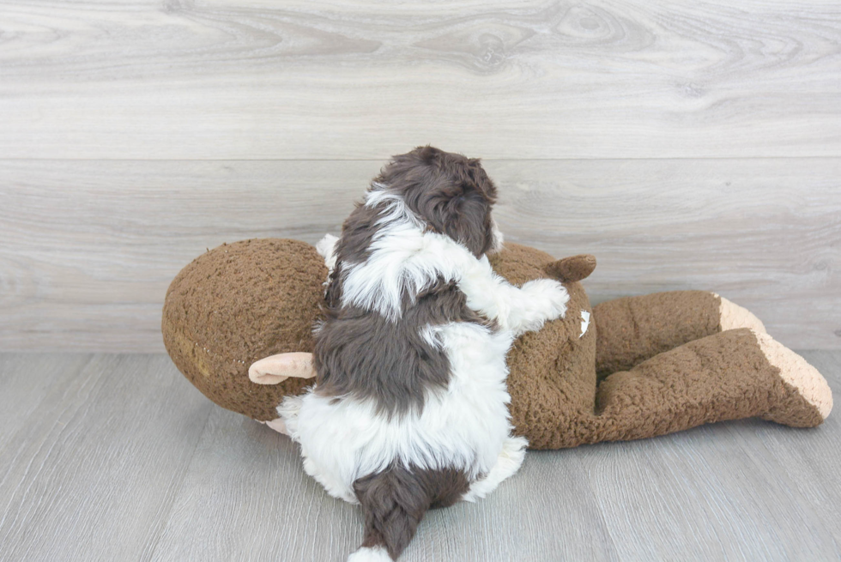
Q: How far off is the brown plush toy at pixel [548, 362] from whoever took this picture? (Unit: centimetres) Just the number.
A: 65.3
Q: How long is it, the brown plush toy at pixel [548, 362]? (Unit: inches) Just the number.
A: 21.3
